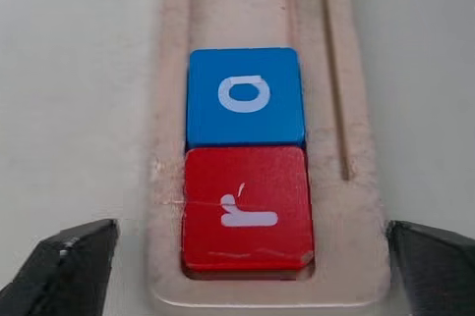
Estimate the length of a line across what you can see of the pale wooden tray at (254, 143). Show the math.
Physical size ≈ 6.1 cm
Opposite edges: (153, 143), (372, 143)
Apparent size = 372 − 153 = 219 px
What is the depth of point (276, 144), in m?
0.10
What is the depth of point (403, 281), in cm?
9.6
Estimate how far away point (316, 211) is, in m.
0.10
